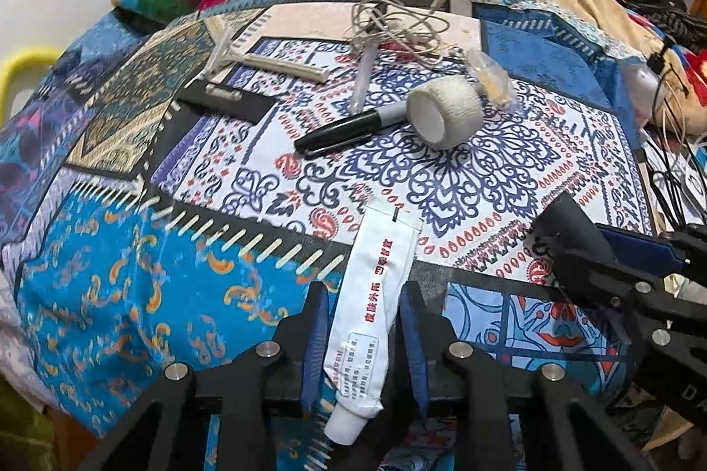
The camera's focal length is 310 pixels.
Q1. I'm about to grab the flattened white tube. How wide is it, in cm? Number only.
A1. 2.2

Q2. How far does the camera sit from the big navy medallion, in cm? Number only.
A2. 15.8

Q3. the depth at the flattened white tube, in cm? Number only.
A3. 11.3

